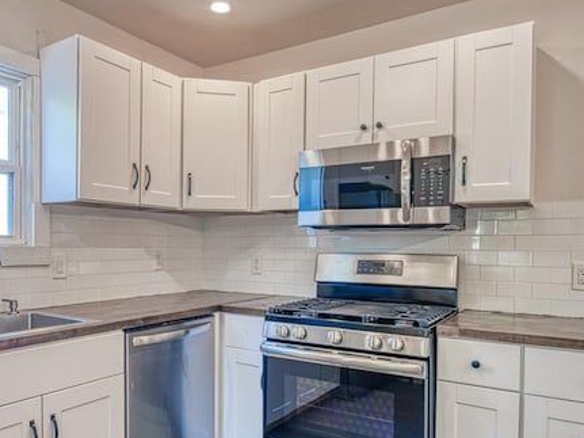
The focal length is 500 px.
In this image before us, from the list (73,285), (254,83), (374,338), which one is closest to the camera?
(374,338)

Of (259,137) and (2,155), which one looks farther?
(259,137)

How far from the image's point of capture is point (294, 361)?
231 cm

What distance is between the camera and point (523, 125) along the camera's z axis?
90.8 inches

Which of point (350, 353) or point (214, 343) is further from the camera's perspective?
point (214, 343)

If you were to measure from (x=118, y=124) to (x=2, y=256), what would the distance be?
2.79 ft

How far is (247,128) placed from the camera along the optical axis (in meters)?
2.99

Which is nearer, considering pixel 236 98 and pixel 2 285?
pixel 2 285

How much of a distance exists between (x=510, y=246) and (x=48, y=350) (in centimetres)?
216

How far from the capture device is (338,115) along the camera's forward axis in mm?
2709

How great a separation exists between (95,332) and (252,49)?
2.11 metres

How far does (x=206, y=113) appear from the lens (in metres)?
2.93

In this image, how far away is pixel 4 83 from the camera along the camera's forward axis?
232 cm

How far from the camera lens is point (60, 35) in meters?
2.53

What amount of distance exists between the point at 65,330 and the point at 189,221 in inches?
63.3

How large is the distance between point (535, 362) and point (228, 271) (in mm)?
1957

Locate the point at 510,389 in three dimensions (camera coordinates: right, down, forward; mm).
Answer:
(828, 656, 1987)

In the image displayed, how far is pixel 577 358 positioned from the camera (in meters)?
1.90

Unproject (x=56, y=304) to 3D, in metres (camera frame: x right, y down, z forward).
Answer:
(-1.21, 0.44, 2.43)

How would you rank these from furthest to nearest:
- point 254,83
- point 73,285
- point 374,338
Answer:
point 254,83 > point 73,285 > point 374,338

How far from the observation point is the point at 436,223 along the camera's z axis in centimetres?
239

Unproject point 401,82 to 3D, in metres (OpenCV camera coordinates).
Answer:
(0.53, -0.67, 2.55)

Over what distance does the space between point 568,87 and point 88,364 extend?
2.49 m
